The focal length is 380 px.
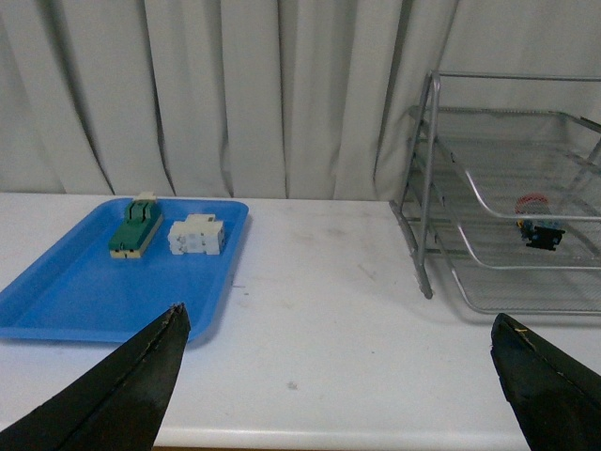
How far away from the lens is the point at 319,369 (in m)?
0.404

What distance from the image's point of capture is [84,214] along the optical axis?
0.699 meters

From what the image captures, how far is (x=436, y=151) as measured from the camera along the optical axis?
55.9 centimetres

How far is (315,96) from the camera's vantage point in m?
0.637

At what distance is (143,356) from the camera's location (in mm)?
77

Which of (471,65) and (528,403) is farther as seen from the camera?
(471,65)

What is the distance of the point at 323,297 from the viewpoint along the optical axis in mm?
505

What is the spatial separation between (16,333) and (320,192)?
527mm

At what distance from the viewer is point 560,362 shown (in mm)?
79

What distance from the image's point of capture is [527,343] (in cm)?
8.6

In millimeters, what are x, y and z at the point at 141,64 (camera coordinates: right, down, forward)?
(-261, -274, 612)

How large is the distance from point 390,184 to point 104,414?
2.336ft

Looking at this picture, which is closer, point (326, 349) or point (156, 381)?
point (156, 381)

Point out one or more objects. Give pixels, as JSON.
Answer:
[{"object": "rack", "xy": [497, 189]}]

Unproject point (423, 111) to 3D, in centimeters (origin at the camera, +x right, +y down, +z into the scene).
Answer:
(18.7, -18.2, 56.7)

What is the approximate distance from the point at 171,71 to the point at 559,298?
675mm

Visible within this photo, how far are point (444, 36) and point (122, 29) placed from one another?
0.506 m

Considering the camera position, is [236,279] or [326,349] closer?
[326,349]
